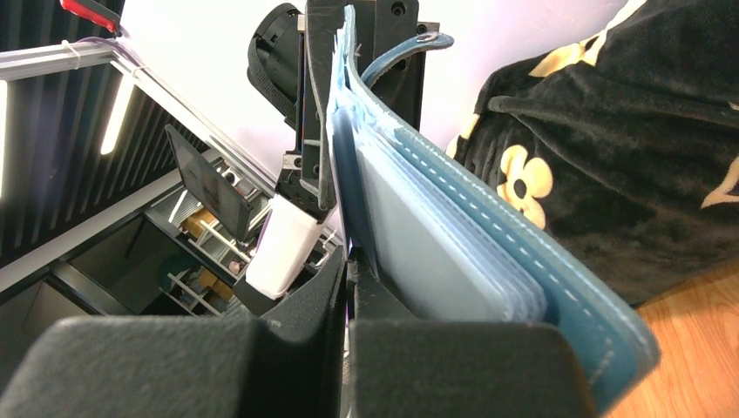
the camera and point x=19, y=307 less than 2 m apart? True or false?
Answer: False.
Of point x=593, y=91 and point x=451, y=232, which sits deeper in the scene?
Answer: Point x=593, y=91.
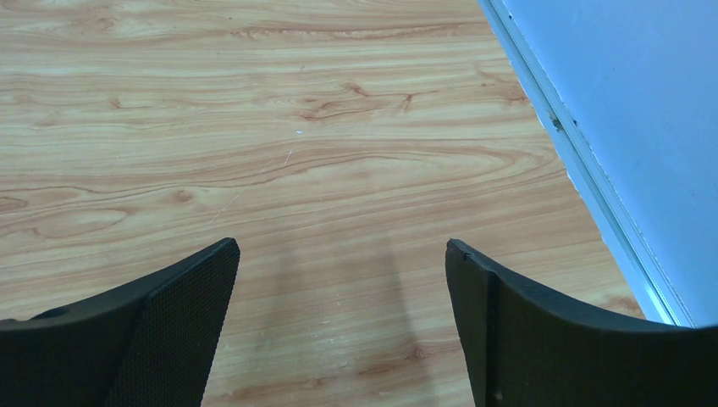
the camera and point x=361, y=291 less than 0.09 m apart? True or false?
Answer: False.
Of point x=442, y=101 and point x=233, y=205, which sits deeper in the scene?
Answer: Point x=442, y=101.
